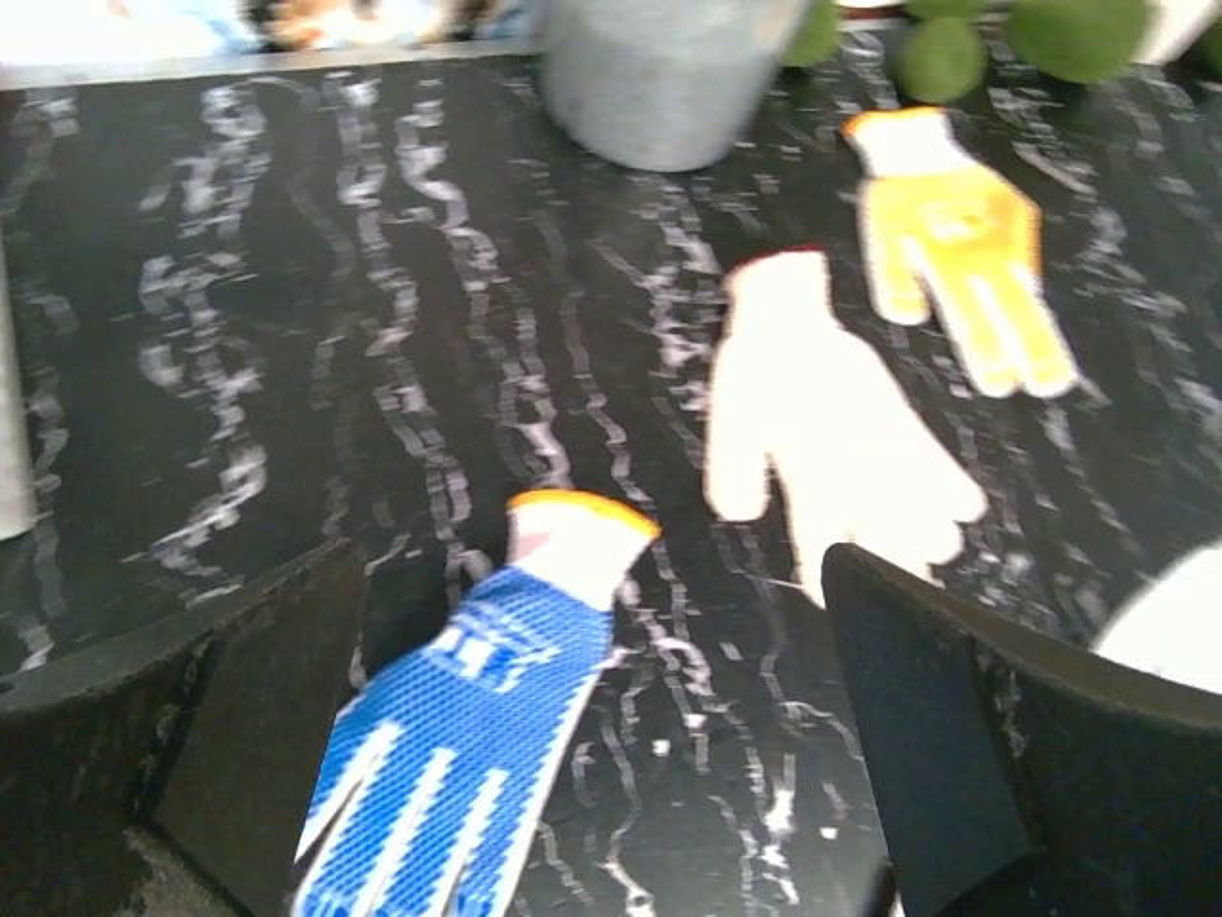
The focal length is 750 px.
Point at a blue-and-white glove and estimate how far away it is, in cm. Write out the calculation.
Position in the image: (443, 755)
Edge pixels: (375, 677), (562, 752)
Apparent span = √((562 − 375)² + (752 − 677)²) = 201 px
Actual span ≈ 9.2 cm
Depth = focal length × actual span / apparent span = 750 × 9.2 / 201 = 34.3 cm
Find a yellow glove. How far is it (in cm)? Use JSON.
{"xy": [948, 228], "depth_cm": 50.2}
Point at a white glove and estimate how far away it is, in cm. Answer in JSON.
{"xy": [804, 402], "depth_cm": 43.4}
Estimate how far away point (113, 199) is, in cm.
41.0
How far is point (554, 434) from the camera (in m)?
0.41
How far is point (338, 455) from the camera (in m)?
0.38
